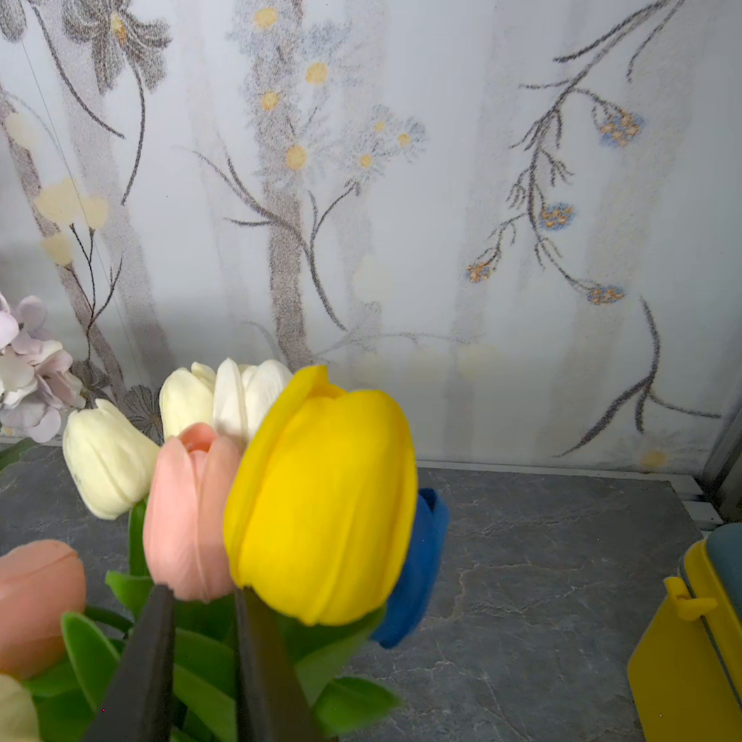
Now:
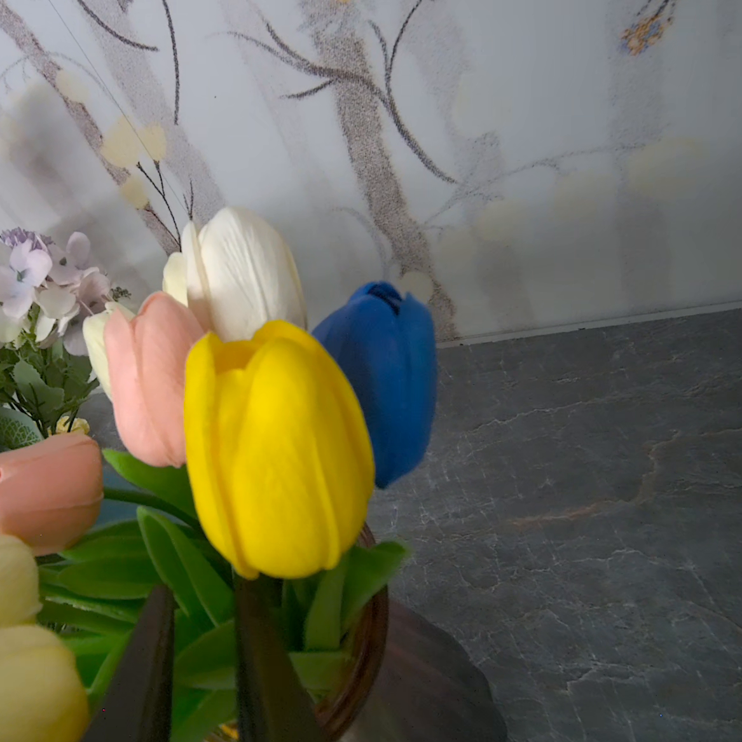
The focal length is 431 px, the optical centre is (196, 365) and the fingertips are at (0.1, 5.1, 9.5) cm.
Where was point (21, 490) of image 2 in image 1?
[14, 616]
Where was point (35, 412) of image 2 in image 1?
out of view
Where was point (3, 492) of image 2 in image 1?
out of view
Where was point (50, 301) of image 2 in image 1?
[7, 370]
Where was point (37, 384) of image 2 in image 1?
out of view
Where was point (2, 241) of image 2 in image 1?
out of view
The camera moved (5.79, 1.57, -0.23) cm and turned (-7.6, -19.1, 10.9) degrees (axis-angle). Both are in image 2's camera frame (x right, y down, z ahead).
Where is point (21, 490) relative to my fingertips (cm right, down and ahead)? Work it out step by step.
Match in image 1: (14, 616)
Lens distortion: small
Without the rotation = (14, 616) rotated by (7.6, 19.1, -10.9) degrees = (211, 545)
Shift in x = 211 - 21 = 190 px
Pixels from centre = 211 - 196 = 15 px
Depth = (focal length · move right - pixels from centre · move ahead) / shift = (431 · 5.79 - 15 · (-0.23)) / 190 = (2495.49 - (-3.45)) / 190 = 2498.94 / 190 = 13.2 cm
Right of the camera ≈ -5.4 cm
Down from the camera ≈ 3.6 cm
From the fingertips = (right, down, depth) - fingertips = (-5.4, 3.6, 13.2) - (0.1, 5.1, 9.5) = (-5.5, -1.5, 3.7) cm
Between the fingers? no
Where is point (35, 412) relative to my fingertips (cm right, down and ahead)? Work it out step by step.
Match in image 1: out of view, so can't triangulate
Depth ≈ 29.4 cm
Right of the camera ≈ -11.0 cm
Down from the camera ≈ 3.0 cm
From the fingertips = (right, down, depth) - fingertips = (-11.0, 3.0, 29.4) - (0.1, 5.1, 9.5) = (-11.1, -2.1, 19.9) cm
Between the fingers? no
